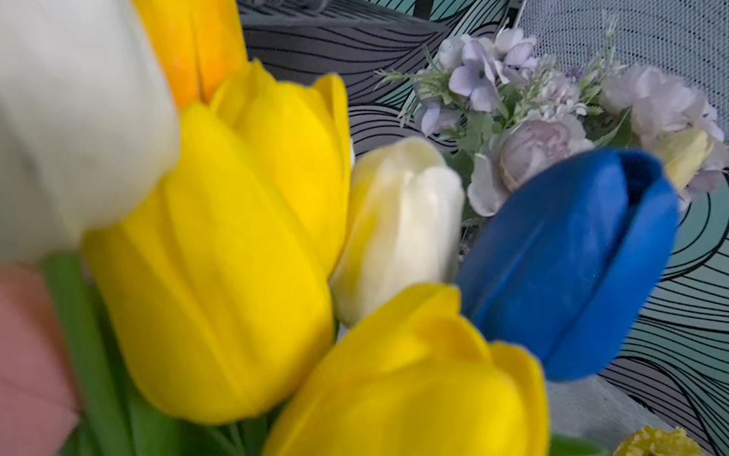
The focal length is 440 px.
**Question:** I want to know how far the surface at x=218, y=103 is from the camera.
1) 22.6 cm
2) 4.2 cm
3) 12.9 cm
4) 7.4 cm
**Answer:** 4) 7.4 cm

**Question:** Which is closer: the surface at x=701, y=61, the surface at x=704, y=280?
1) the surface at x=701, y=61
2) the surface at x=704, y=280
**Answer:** 1) the surface at x=701, y=61

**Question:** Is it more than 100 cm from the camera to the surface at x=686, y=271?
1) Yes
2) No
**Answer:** 2) No

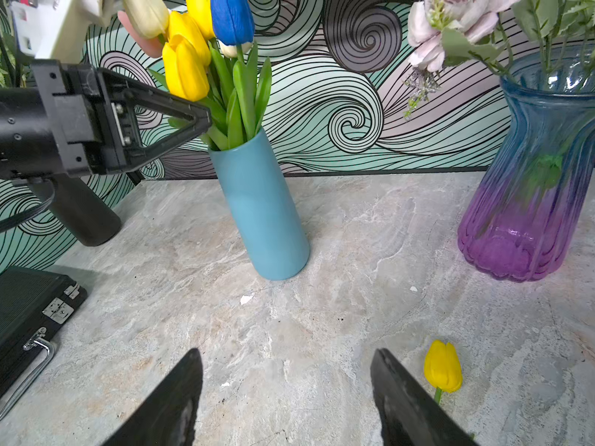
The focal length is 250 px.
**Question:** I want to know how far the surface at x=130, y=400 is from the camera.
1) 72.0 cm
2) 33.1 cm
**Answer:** 2) 33.1 cm

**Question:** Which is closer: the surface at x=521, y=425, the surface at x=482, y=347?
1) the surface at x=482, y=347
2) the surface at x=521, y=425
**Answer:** 2) the surface at x=521, y=425

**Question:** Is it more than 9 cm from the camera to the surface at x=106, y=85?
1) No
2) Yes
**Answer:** 2) Yes

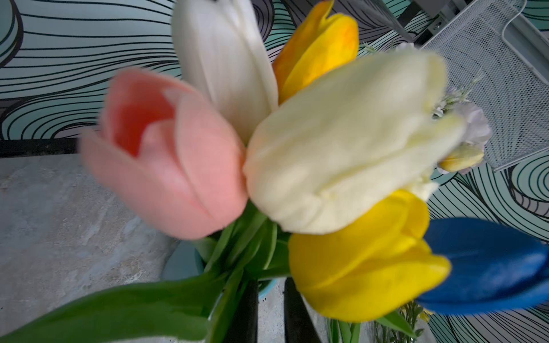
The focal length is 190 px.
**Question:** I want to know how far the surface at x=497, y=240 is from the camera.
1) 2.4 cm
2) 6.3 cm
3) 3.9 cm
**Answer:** 2) 6.3 cm

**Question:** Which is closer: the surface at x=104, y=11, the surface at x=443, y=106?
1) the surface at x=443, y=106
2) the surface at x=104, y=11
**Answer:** 2) the surface at x=104, y=11

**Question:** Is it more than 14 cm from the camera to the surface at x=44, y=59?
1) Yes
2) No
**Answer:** 1) Yes

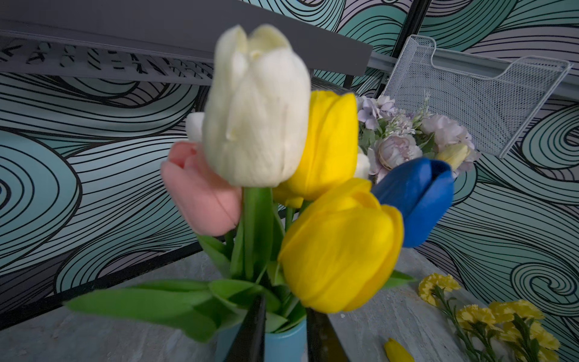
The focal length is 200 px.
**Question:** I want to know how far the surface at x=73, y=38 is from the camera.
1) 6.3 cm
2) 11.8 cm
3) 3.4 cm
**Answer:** 2) 11.8 cm

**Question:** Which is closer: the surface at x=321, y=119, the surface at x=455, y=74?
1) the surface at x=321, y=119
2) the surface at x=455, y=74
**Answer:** 1) the surface at x=321, y=119

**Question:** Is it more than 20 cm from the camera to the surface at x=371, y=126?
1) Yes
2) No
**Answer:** 1) Yes

